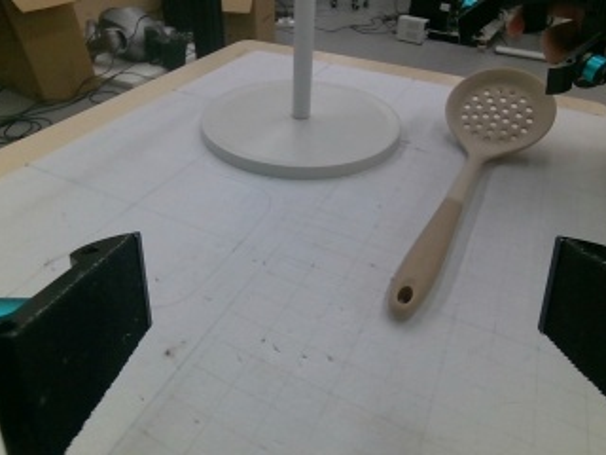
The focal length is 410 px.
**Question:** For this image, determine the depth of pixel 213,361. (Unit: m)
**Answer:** 0.22

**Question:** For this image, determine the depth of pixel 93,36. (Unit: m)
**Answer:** 2.34

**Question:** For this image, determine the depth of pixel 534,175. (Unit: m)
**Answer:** 0.38

